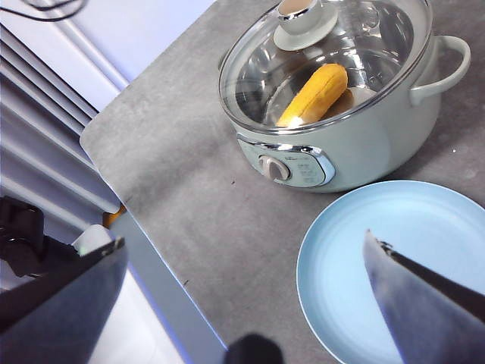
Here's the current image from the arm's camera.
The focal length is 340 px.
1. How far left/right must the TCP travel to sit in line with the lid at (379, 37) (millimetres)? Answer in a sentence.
The arm's lateral step to align the jaws with the lid at (379, 37) is 166 mm to the right.
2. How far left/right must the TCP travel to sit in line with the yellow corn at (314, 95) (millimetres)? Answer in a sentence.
The arm's lateral step to align the jaws with the yellow corn at (314, 95) is 82 mm to the right.
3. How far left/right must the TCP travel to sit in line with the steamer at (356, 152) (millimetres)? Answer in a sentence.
The arm's lateral step to align the jaws with the steamer at (356, 152) is 110 mm to the right.
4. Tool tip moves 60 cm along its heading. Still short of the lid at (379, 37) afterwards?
No
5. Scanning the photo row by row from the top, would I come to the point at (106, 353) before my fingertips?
No.
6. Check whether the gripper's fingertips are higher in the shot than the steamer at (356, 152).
No.
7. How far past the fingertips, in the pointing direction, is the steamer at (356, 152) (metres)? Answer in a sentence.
Looking down the gripper's axis, the fingertips are behind the steamer at (356, 152) by 0.220 m.
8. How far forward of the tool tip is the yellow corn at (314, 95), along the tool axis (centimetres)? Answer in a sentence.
In the pointing direction, the distance still to close between the jaws and the yellow corn at (314, 95) is 31.5 cm.
